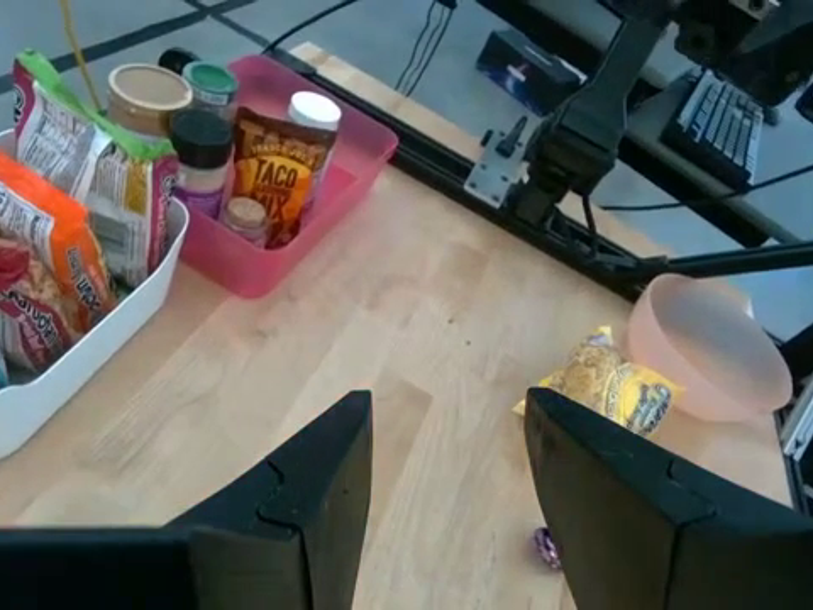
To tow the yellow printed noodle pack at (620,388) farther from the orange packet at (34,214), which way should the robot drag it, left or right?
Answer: right
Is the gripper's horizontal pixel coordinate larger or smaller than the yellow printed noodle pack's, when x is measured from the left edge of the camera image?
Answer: smaller
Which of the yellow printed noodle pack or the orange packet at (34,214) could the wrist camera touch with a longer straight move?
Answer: the yellow printed noodle pack
